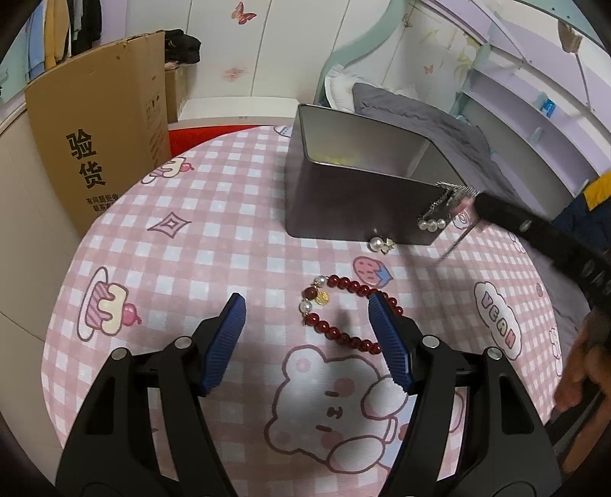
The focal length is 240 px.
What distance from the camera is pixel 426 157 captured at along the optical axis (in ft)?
0.714

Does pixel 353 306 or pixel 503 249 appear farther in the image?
pixel 503 249

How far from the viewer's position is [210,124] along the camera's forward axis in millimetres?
912

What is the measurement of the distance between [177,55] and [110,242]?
97.4 centimetres

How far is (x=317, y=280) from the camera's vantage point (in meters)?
0.155

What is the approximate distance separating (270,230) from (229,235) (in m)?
0.031

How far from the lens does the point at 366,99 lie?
39.42 inches

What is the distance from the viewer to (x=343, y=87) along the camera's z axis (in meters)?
1.087

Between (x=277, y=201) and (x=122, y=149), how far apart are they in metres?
0.639

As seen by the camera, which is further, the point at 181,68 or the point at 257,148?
the point at 181,68

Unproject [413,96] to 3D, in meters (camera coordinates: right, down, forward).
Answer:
(0.713, -0.938, 1.273)

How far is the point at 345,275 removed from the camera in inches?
6.50

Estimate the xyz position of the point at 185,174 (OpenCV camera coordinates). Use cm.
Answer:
(-11.2, -5.6, 19.3)

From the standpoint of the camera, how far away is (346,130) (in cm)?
20.5

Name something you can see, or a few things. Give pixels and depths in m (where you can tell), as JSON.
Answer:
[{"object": "red bead bracelet", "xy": [343, 314]}, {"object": "cardboard box", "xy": [95, 152]}, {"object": "grey metal box", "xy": [355, 199], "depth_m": 0.151}, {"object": "loose pearl earring", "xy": [377, 244], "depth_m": 0.183}]

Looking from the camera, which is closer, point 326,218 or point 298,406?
point 298,406

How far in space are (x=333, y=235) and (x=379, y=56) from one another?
1.454 metres

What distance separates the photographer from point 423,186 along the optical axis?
146mm
